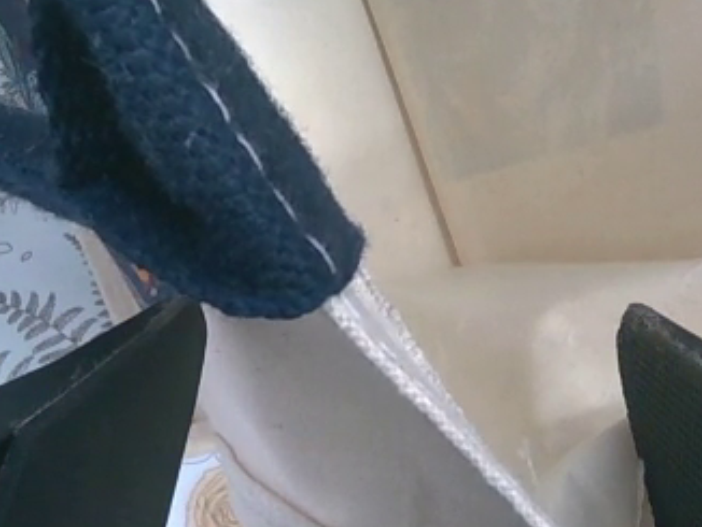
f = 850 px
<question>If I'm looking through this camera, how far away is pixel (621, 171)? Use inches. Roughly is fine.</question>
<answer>~9in</answer>
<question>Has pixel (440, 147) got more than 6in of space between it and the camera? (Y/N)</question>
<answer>Y</answer>
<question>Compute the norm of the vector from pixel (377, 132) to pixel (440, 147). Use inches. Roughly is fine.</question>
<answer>~1in</answer>
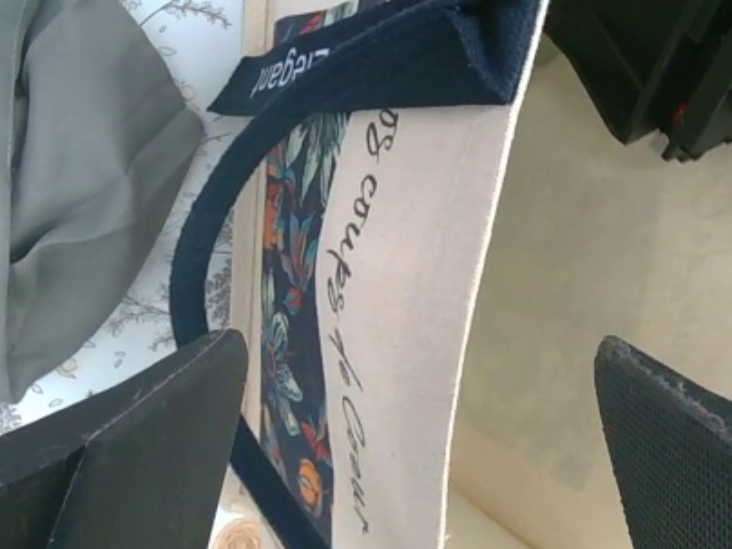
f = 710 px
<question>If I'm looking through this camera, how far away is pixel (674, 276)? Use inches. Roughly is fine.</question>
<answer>~12in</answer>
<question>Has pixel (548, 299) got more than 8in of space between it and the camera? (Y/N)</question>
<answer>Y</answer>
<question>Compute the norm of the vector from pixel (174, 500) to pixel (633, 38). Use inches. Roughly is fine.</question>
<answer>~9in</answer>
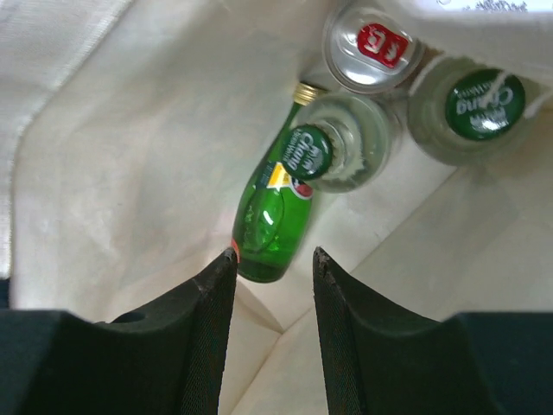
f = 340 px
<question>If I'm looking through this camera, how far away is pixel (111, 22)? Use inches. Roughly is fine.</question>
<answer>~4in</answer>
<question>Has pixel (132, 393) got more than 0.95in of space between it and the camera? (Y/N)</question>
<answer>Y</answer>
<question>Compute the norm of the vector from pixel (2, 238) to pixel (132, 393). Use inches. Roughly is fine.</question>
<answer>~6in</answer>
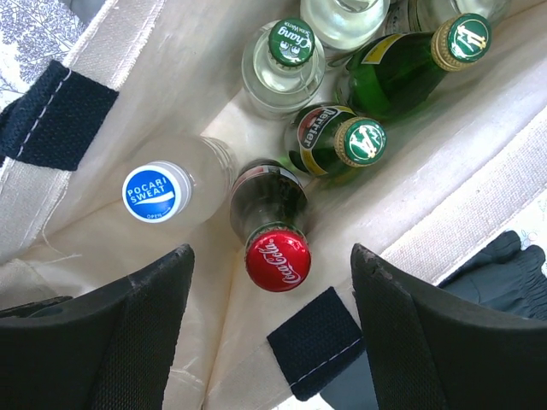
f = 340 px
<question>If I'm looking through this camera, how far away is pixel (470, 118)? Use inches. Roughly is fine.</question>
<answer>~7in</answer>
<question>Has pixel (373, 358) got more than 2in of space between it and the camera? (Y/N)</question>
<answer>Y</answer>
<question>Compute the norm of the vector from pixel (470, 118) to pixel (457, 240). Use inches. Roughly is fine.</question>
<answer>~3in</answer>
